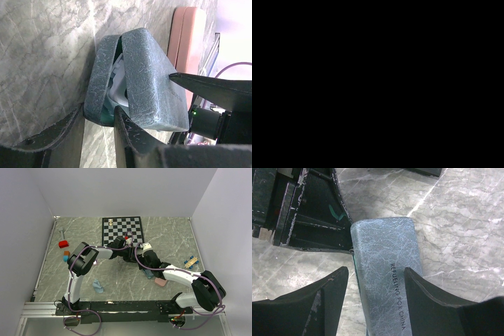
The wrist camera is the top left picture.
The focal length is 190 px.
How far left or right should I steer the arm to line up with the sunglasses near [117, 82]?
right: 0.013 metres

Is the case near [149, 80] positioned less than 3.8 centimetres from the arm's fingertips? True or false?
false

